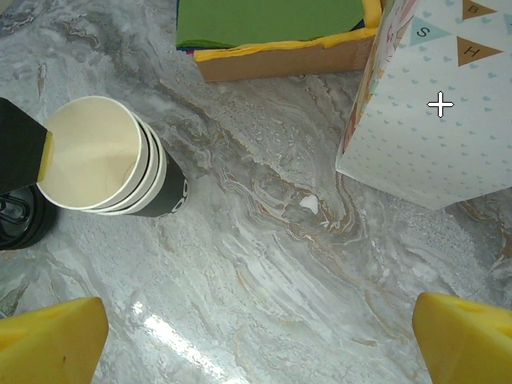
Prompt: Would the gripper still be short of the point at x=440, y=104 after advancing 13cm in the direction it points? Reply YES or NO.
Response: NO

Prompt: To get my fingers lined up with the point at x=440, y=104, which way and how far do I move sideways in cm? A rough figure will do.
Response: right 10cm

